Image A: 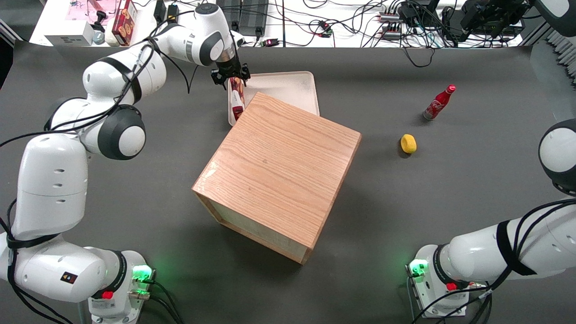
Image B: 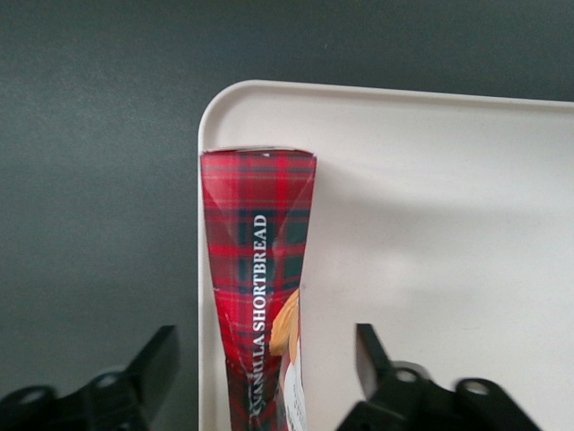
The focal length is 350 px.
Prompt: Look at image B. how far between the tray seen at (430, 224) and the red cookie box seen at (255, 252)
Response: 15.9 centimeters.

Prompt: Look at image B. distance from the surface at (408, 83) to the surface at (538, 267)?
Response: 16.0 centimeters.

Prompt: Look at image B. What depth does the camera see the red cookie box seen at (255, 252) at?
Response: 11.7 centimeters.

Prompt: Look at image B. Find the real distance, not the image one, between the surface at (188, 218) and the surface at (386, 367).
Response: 15.3 centimeters.

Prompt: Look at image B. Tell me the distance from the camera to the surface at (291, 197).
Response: 11.7 centimeters.

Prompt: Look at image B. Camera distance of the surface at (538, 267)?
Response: 24.6 centimeters.

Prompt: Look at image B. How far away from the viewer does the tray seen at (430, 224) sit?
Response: 23.4 centimeters.

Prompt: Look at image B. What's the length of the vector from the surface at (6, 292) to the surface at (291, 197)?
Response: 21.5 centimeters.

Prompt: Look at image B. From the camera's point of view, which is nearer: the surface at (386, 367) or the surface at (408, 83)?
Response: The surface at (386, 367).

